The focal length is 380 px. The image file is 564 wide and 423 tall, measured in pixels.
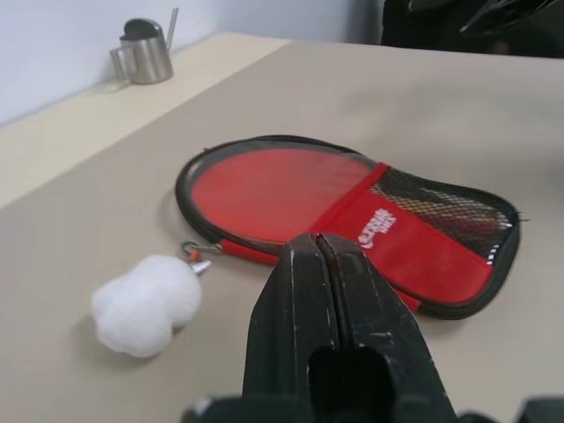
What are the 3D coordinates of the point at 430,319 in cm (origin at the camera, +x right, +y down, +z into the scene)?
(9.7, 7.1, 24.5)

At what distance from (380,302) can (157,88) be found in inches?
25.98

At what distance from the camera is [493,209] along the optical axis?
28.4 centimetres

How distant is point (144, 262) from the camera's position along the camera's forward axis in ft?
0.811

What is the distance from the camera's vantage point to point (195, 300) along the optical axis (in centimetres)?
24.4

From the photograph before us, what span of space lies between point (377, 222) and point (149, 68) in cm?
56.7

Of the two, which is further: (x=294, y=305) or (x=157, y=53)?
(x=157, y=53)

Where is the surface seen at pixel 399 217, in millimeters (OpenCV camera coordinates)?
(87, 5, 281)

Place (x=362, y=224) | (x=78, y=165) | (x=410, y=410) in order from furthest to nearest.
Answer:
(x=78, y=165), (x=362, y=224), (x=410, y=410)

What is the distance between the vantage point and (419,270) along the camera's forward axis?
247 mm

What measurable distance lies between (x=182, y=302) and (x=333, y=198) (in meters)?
0.148

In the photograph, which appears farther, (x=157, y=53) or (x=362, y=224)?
(x=157, y=53)

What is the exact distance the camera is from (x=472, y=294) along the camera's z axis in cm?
23.0

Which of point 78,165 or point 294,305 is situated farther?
point 78,165

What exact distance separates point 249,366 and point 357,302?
0.022 m

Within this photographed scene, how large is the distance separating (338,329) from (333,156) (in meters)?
0.320

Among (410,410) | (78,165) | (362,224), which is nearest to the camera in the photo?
(410,410)

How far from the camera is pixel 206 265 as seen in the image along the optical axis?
0.944 feet

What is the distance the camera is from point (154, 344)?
0.226 meters

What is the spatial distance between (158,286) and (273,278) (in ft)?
0.573

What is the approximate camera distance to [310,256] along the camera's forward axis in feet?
0.255

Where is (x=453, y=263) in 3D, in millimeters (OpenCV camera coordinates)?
(113, 35, 248)

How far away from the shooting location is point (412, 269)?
9.72 inches
